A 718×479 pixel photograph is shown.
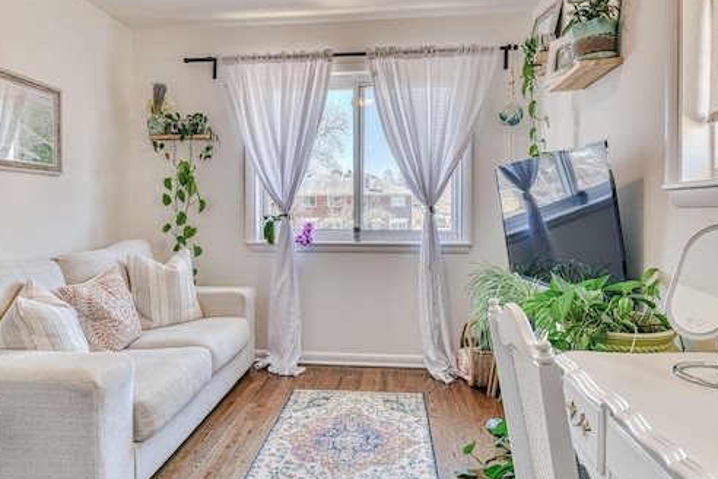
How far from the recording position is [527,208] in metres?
2.55

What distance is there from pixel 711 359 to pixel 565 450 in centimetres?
79

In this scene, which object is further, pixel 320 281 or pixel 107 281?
pixel 320 281

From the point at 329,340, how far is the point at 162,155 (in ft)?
6.39

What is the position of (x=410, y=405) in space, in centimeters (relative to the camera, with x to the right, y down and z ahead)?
(31, 100, 295)

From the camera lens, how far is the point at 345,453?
238cm

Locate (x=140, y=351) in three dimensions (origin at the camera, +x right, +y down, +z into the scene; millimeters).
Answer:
(-1137, 582, 2454)

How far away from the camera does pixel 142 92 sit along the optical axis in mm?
3728

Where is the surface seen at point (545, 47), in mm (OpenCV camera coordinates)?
(1038, -1077, 2778)

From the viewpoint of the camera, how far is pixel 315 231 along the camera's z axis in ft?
12.2

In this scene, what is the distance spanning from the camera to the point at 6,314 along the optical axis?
1.96m

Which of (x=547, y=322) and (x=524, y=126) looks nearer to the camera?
(x=547, y=322)

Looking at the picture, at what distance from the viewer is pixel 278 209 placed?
3.71 metres

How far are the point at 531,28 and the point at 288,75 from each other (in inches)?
68.9

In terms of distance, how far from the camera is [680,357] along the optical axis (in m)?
1.36

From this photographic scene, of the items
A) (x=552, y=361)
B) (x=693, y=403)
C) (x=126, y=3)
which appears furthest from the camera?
(x=126, y=3)

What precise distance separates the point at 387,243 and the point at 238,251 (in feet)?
3.79

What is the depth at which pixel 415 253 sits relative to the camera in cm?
362

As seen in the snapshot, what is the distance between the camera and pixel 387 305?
3.66 m

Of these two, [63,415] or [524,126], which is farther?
[524,126]

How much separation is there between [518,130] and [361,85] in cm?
119

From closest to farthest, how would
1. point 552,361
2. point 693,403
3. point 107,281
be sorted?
point 552,361, point 693,403, point 107,281

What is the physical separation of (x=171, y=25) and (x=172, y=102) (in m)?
0.64
